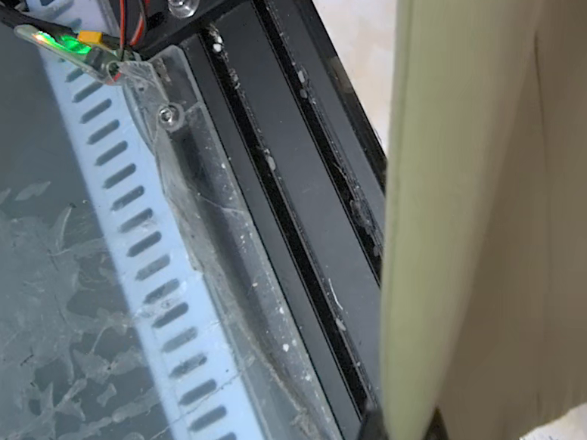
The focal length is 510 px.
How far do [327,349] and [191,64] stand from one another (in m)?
0.14

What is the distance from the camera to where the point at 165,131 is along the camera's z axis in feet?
0.85

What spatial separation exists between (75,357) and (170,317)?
0.171 feet

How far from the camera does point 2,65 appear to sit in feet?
0.99

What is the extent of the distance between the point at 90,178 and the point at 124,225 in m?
0.03

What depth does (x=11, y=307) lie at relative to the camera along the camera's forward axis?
0.29 metres

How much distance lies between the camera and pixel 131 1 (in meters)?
0.26

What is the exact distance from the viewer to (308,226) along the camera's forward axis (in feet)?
0.77

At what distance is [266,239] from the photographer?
242 mm

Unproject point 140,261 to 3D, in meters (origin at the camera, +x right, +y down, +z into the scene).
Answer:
(-0.068, 0.016, 0.265)

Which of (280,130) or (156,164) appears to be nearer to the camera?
(280,130)

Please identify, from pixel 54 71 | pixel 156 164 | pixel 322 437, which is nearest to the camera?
pixel 322 437

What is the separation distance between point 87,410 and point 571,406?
21.4 centimetres

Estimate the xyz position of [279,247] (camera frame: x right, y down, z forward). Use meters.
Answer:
(-0.004, 0.010, 0.240)

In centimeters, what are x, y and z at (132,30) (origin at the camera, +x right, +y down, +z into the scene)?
(-7.4, -8.7, 26.0)

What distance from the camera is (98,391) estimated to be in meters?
0.27

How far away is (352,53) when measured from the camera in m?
0.23

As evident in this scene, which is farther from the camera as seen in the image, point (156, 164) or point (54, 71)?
point (54, 71)

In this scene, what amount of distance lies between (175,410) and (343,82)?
156 millimetres

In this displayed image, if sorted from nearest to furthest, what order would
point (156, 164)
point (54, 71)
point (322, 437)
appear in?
point (322, 437) < point (156, 164) < point (54, 71)

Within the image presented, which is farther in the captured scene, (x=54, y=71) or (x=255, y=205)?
(x=54, y=71)

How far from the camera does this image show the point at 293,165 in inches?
9.34

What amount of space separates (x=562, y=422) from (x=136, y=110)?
0.757 ft
